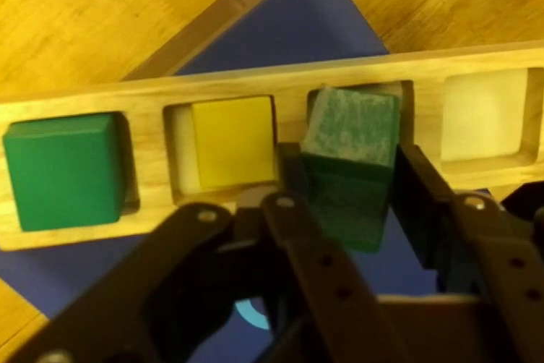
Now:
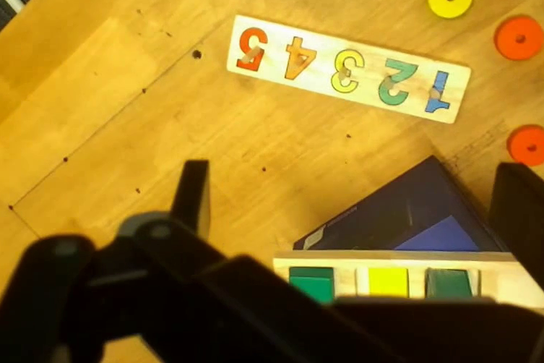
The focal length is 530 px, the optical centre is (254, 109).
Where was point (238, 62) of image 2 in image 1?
out of view
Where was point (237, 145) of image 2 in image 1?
out of view
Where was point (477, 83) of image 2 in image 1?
out of view
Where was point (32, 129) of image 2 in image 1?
out of view
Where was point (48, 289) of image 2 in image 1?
on the gripper
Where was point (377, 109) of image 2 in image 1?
out of view
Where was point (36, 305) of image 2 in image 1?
on the gripper
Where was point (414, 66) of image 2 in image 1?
out of view
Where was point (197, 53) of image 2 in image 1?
out of view
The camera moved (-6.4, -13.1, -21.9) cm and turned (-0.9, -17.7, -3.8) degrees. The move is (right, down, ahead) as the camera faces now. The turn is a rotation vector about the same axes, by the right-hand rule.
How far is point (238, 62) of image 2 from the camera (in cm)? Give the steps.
Same point in image 1: out of view, so can't triangulate
Depth by eye ≈ 50.3 cm
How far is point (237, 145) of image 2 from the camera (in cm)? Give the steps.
Same point in image 1: out of view, so can't triangulate
Depth by eye ≈ 53.6 cm
